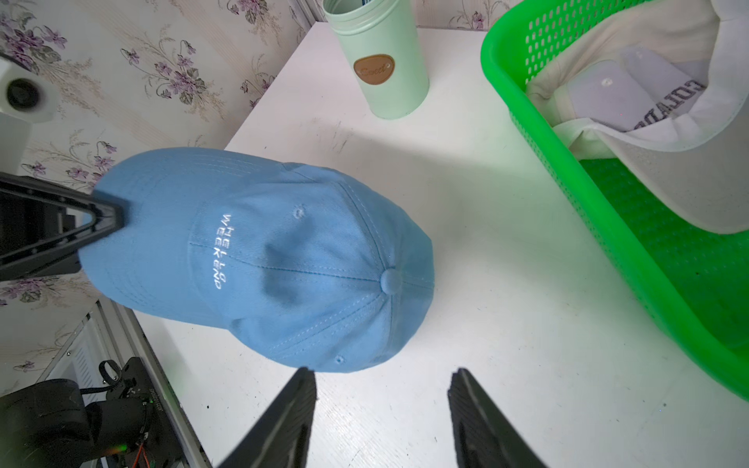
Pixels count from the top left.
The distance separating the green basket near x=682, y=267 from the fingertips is 0.303 m.
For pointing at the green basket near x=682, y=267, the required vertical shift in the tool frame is down.
